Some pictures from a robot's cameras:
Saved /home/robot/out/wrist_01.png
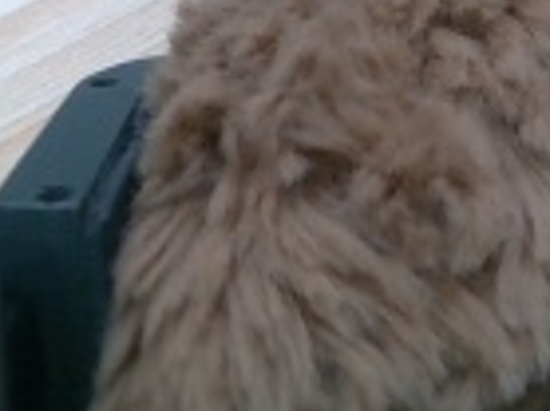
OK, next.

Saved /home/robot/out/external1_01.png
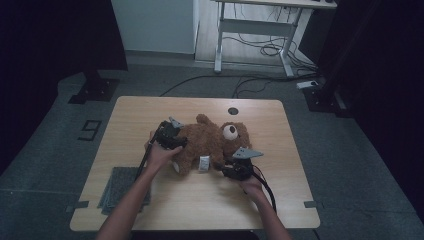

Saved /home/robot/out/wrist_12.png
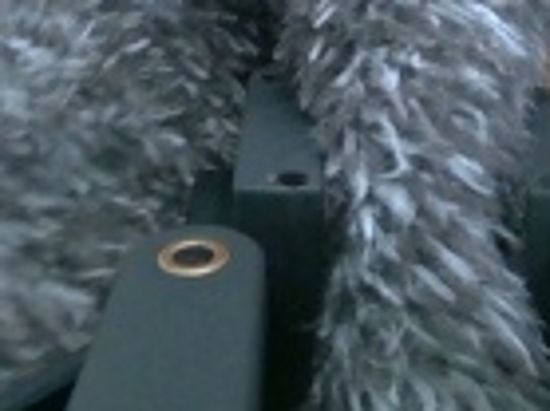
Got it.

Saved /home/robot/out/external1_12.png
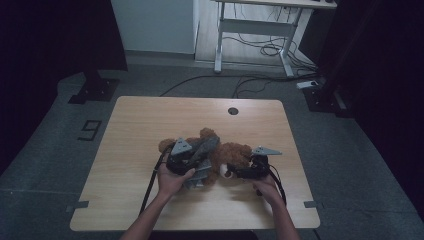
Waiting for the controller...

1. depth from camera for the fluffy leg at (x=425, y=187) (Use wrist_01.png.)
Its depth is about 8.1 cm.
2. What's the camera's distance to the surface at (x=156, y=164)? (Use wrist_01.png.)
Estimated at 8.9 cm.
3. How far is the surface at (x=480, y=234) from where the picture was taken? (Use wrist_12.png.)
It's 7.9 cm away.
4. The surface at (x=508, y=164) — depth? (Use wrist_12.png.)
Depth: 8.4 cm.
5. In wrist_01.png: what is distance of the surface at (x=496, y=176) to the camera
I'd say 8.1 cm.
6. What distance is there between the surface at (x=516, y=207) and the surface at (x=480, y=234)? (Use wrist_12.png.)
Straight line: 0.7 cm.
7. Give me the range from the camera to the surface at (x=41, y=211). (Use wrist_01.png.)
It's roughly 8.1 cm from the lens.
